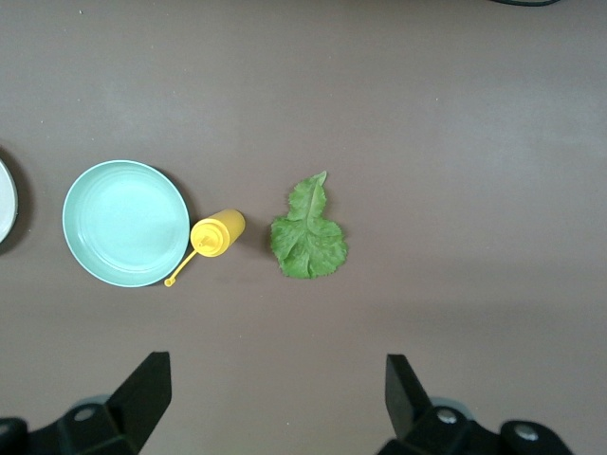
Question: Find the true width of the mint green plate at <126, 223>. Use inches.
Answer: 8 inches.

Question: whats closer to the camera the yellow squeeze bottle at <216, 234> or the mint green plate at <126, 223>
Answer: The yellow squeeze bottle.

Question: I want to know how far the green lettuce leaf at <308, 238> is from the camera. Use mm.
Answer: 572 millimeters.

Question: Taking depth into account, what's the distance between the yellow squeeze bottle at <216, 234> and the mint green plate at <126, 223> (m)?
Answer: 0.24 meters.

